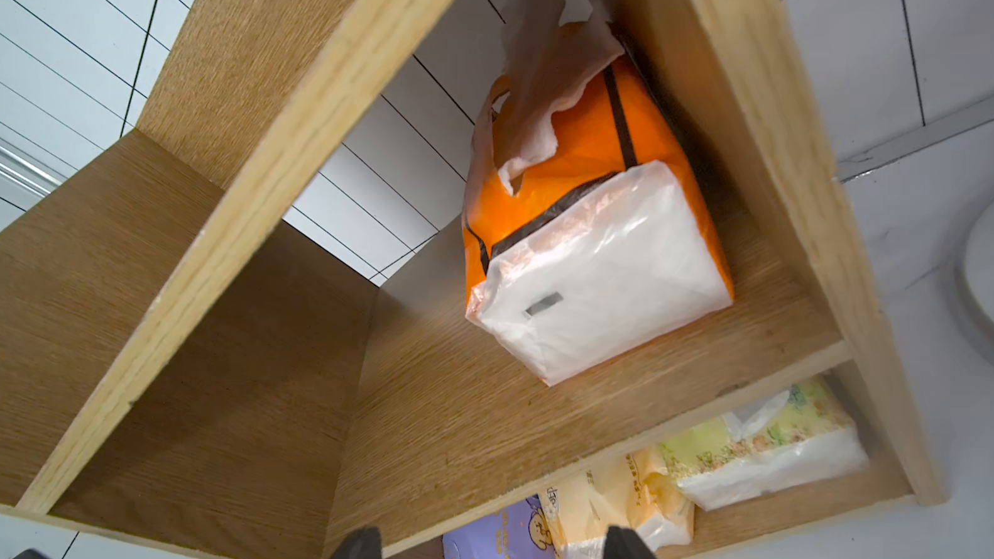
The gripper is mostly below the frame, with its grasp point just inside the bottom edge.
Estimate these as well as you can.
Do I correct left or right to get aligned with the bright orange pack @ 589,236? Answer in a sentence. With respect to the fingers, the bright orange pack @ 589,236 is located on the right.
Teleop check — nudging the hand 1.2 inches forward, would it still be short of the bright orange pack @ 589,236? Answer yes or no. Yes
